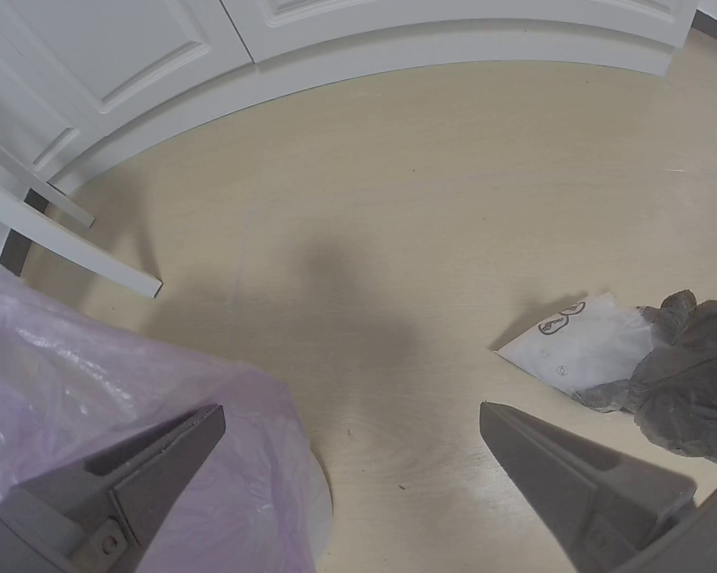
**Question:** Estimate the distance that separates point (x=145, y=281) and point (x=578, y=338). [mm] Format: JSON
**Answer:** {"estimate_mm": 463}

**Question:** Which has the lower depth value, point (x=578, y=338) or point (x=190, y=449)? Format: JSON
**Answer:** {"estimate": "point (x=190, y=449)"}

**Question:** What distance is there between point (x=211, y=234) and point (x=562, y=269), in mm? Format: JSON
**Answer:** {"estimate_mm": 419}

